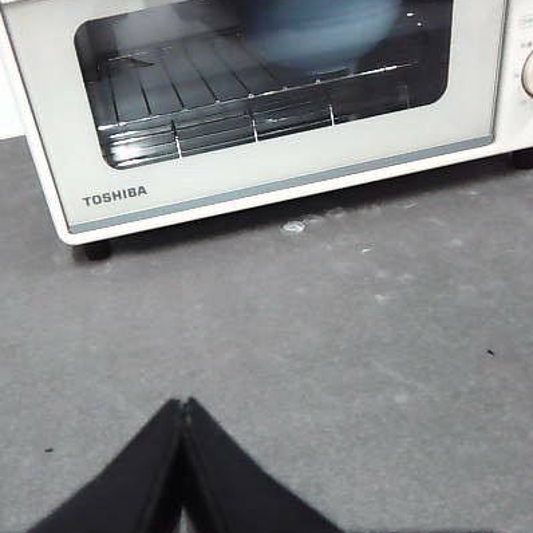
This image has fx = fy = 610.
To aim the arm at the blue bowl at pixel x=315, y=30, jog it 79 millimeters right and 92 millimeters up.
The axial distance from the jaws to the blue bowl at pixel x=315, y=30 is 279 millimeters.
